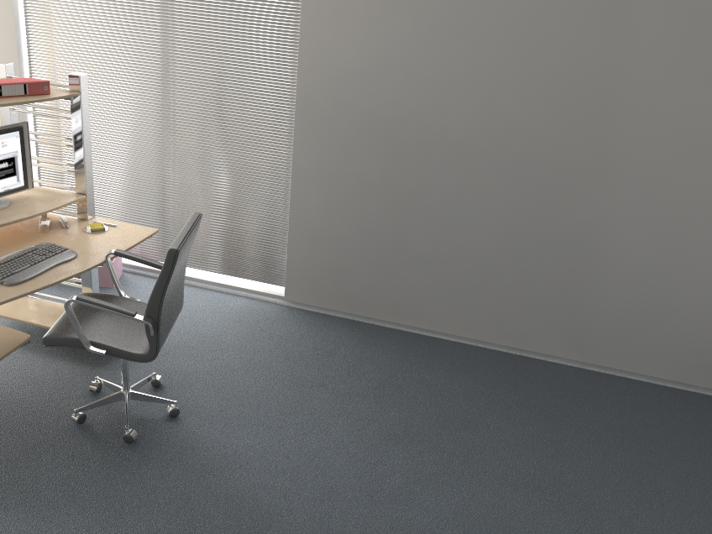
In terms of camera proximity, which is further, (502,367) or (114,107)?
(114,107)

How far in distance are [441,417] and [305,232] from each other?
1.55 metres

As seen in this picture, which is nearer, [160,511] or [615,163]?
[160,511]

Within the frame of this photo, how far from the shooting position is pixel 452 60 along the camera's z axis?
4.24 m

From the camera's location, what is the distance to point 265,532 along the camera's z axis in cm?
318

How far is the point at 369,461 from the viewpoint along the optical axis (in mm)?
3682

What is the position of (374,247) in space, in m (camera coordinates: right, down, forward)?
(0.12, -0.13, 4.80)

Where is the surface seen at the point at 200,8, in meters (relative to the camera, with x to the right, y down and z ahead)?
(-0.97, -1.60, 4.58)

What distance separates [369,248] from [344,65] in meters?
1.16

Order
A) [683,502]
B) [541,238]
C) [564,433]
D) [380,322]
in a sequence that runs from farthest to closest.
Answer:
[380,322], [541,238], [564,433], [683,502]

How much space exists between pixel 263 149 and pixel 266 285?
0.99 metres

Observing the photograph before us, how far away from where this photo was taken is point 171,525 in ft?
10.4

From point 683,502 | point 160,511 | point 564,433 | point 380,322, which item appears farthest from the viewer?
point 380,322

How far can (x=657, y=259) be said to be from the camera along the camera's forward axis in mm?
4357

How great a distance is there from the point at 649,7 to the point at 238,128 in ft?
8.22

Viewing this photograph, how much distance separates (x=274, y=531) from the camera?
3198 millimetres

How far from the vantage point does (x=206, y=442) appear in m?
3.69

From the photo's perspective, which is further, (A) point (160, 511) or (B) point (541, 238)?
(B) point (541, 238)

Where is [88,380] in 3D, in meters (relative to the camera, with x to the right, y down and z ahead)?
(-1.48, 0.63, 4.08)

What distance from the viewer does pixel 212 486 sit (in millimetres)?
3410

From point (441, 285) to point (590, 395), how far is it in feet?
3.63

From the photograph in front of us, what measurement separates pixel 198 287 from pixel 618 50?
3088 millimetres

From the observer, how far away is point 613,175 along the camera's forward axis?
4.24m
